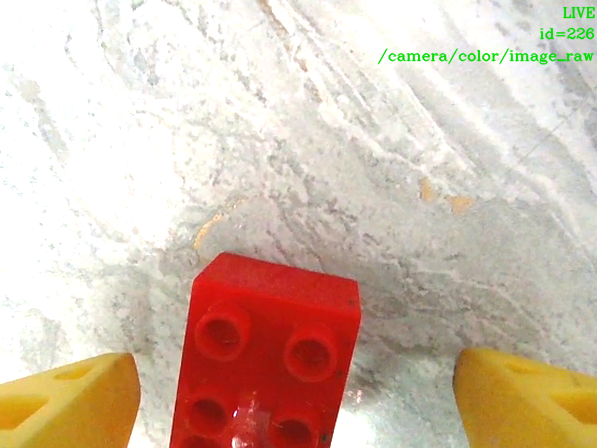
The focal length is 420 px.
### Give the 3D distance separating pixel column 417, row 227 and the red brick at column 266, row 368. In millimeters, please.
43

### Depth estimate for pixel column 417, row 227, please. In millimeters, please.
90

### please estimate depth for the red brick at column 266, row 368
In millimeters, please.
78

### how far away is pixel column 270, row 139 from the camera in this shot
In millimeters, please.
89

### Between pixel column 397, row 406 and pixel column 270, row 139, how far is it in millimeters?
68

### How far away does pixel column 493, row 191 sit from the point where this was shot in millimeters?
87

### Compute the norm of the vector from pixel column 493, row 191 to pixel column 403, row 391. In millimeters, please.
50

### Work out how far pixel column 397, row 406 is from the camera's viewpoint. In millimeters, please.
99

